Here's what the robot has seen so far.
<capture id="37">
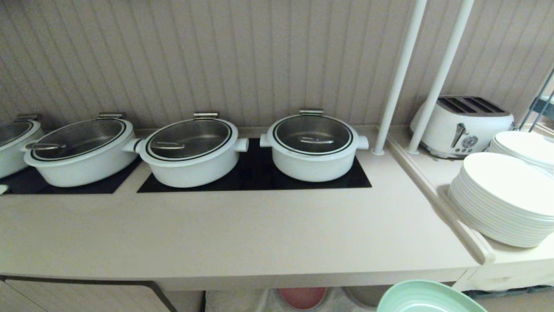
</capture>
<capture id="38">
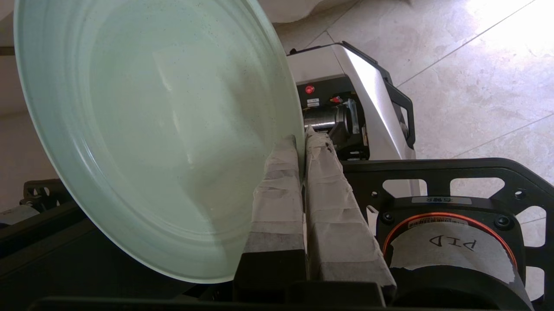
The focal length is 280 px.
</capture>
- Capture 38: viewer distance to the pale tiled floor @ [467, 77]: 936mm
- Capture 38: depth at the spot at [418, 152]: 1085mm
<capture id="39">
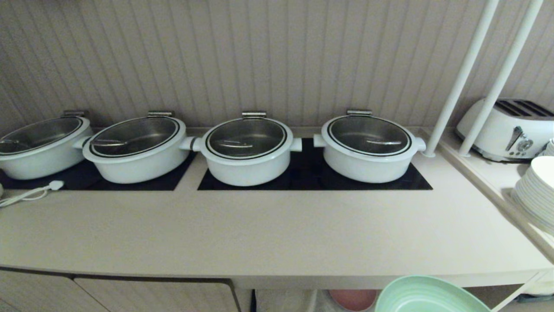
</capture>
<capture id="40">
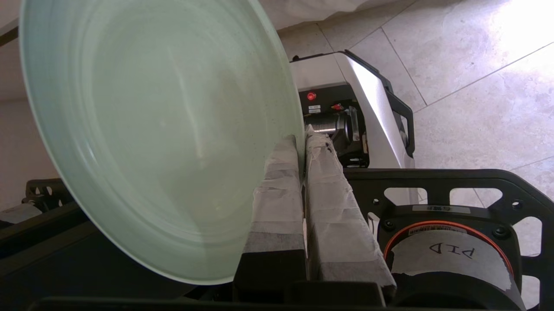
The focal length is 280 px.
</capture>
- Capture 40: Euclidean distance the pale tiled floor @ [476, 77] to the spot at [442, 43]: 160mm
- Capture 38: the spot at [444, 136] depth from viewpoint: 1034mm
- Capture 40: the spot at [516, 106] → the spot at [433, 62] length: 298mm
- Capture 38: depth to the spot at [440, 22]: 910mm
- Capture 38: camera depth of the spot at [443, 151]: 1052mm
